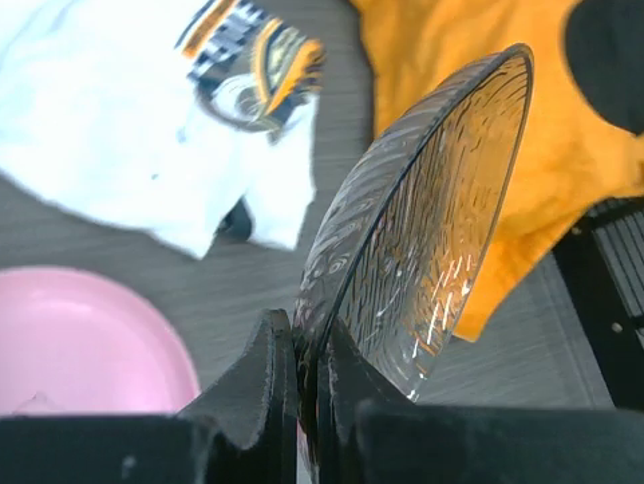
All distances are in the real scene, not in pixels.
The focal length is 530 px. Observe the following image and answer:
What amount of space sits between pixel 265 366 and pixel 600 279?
0.460 metres

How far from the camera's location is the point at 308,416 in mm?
111

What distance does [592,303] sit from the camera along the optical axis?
486mm

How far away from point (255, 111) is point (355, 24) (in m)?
0.196

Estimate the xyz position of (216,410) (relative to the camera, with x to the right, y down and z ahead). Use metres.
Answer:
(-0.016, 0.025, 0.078)

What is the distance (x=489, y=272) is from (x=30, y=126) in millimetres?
400

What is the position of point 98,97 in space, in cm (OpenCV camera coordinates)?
(-16.7, -10.8, 39.1)

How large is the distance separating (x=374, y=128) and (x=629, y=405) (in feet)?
1.131

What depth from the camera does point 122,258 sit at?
38.6cm

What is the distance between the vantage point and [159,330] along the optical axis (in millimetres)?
356

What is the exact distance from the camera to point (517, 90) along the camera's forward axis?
17.6 cm

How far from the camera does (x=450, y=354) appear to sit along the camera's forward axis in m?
0.460

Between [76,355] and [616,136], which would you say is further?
[616,136]

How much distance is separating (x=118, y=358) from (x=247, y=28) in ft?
0.986

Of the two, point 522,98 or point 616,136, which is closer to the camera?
point 522,98

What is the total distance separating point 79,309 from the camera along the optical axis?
0.345 metres

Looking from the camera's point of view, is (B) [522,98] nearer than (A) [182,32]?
Yes

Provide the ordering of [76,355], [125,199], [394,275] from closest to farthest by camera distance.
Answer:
[394,275] < [76,355] < [125,199]

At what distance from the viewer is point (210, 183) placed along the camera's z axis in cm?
40.8

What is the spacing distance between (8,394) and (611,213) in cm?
48.8

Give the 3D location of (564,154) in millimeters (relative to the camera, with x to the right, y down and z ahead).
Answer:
(205, -74, 448)

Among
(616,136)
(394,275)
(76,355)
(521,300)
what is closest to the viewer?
(394,275)

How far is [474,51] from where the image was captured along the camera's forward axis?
0.459m
